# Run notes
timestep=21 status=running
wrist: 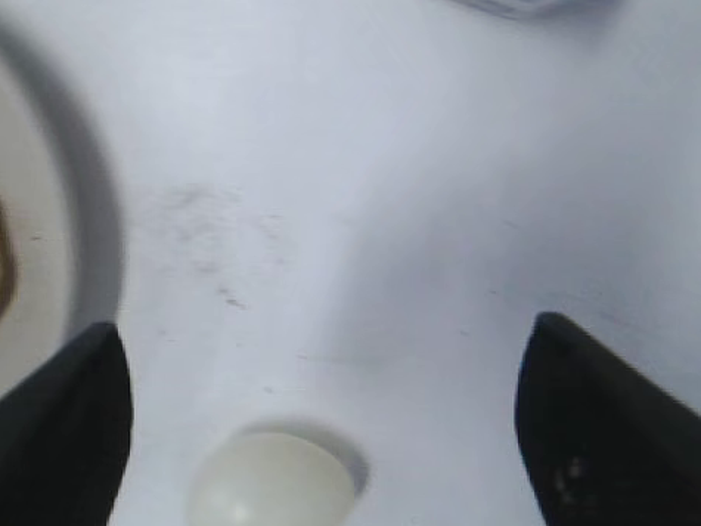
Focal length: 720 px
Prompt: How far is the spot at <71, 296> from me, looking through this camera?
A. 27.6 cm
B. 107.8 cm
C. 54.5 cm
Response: A.

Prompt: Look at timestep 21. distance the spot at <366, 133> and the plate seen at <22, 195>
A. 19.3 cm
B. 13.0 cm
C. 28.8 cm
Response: B.

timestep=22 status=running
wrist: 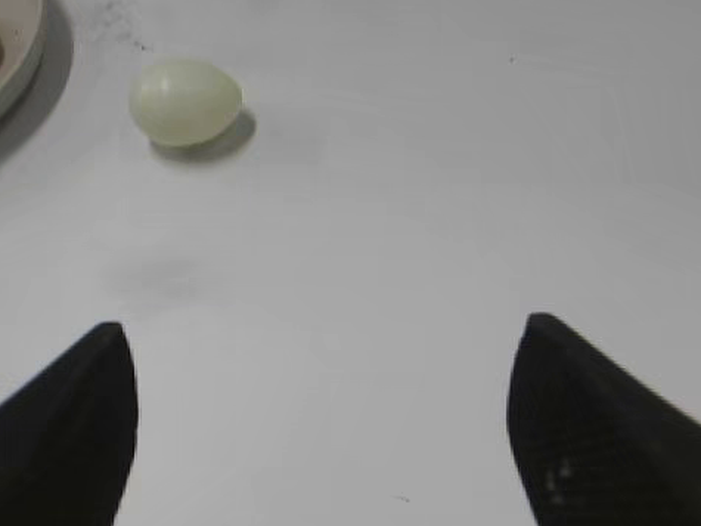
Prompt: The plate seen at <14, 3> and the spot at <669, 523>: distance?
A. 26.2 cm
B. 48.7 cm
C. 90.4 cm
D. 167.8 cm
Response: B.

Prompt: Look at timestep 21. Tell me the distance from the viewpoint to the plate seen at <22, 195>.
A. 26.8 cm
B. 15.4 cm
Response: A.

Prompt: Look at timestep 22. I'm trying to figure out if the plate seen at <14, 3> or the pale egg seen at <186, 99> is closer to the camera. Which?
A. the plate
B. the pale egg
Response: B.

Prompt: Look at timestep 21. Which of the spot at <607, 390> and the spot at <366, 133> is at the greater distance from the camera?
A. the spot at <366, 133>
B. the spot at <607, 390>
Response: A.

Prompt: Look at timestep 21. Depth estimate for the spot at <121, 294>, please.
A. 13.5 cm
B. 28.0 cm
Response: B.

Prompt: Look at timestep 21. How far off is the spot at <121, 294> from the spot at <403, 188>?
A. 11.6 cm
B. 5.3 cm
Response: A.

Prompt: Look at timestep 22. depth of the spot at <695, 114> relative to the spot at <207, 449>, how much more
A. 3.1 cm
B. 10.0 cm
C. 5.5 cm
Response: B.

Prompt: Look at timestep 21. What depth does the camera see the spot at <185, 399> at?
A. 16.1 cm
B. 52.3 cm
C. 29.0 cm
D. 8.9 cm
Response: C.

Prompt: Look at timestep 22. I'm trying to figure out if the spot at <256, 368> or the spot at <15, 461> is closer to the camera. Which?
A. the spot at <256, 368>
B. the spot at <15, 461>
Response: B.

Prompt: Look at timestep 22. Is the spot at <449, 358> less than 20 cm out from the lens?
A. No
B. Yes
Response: A.

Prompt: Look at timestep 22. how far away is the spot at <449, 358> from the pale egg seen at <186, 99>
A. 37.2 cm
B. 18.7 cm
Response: B.

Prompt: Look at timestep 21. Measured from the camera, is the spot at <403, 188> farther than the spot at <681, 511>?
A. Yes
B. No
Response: A.

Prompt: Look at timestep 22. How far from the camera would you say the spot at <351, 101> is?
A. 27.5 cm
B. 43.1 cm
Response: B.

